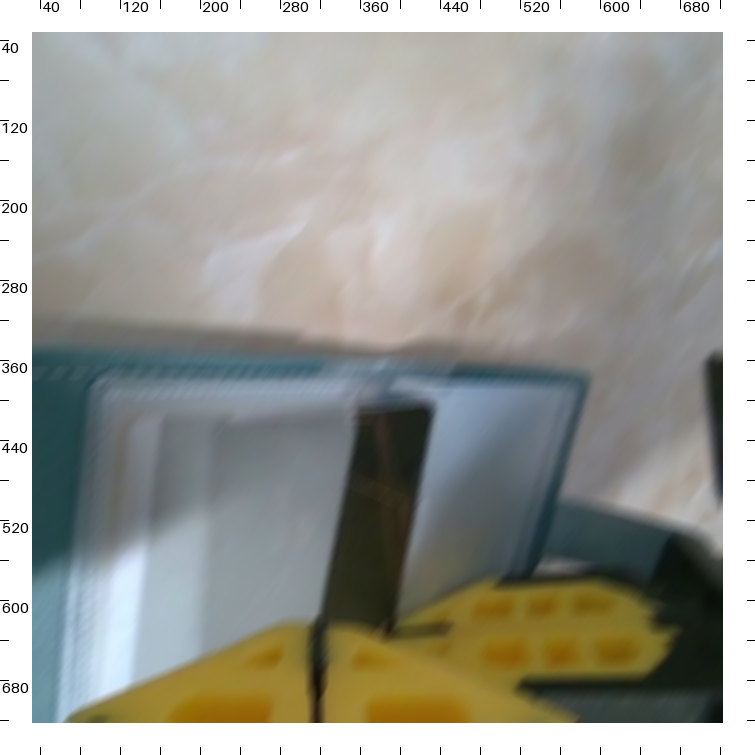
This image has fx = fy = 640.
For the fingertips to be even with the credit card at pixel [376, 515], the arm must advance five centimetres.
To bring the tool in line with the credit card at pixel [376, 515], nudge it right.
